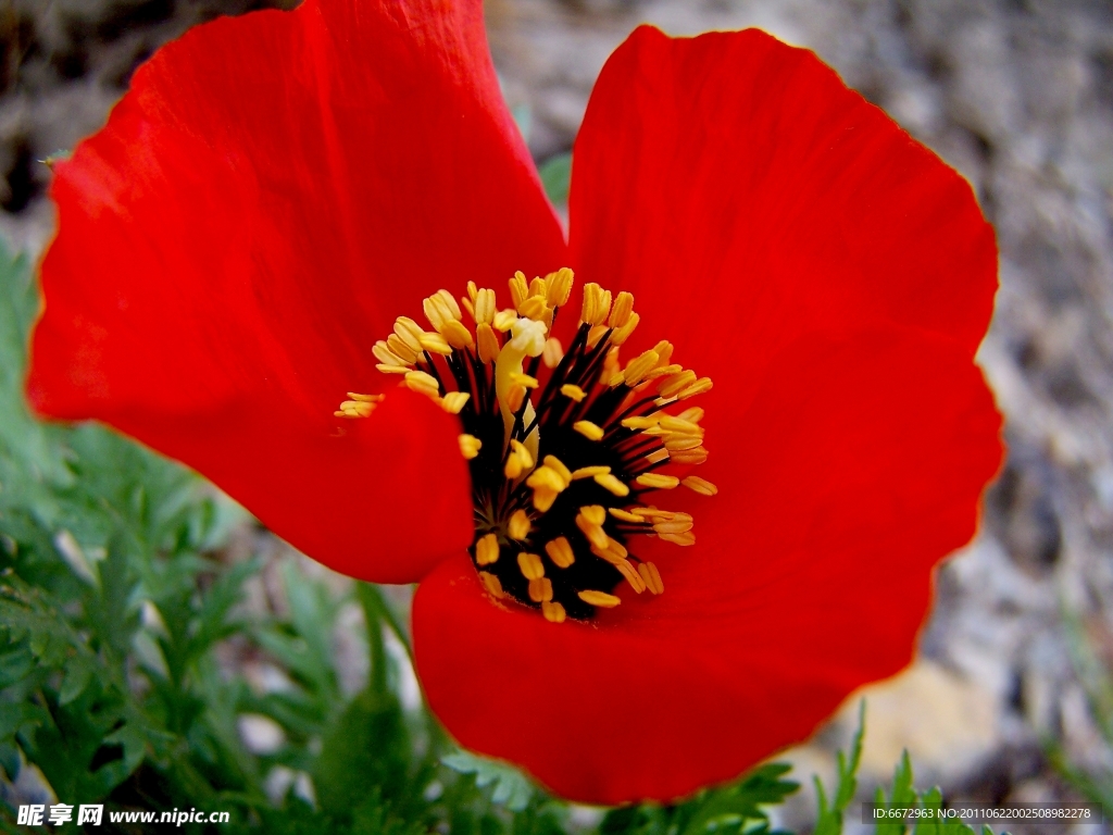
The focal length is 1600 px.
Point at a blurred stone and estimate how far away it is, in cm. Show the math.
Position in the image: (924, 724)
Edge pixels: (836, 725), (996, 724)
Size in the image = √((996 - 836)² + (725 - 724)²) = 160 px
Actual size ≈ 2.0 cm
Depth = focal length · actual size / size in the image = 1600 · 2.0 / 160 = 20.0 cm
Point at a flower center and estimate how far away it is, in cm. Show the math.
Position in the image: (557, 438)
Edge pixels: (470, 282), (640, 593)
Size in the image = √((640 - 470)² + (593 - 282)²) = 354 px
Actual size ≈ 2.7 cm
Depth = focal length · actual size / size in the image = 1600 · 2.7 / 354 = 12.2 cm
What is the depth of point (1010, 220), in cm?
25.5
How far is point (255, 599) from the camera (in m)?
0.193
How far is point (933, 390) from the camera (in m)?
0.109
